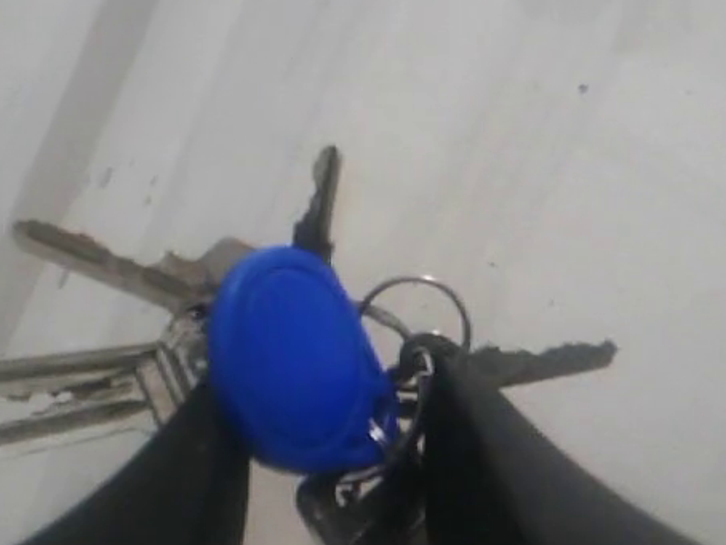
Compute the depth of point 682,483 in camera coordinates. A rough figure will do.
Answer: 19 cm.
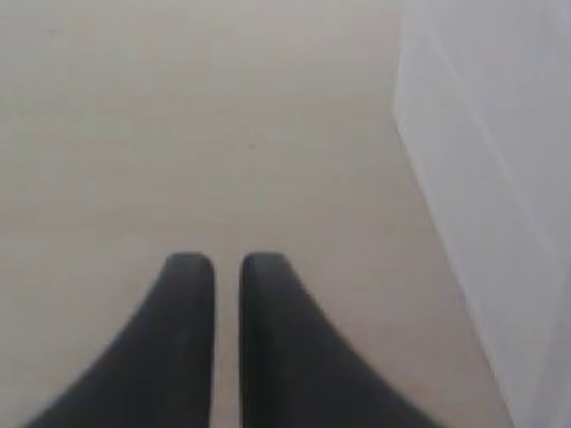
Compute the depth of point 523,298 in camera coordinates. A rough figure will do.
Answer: 31 cm.
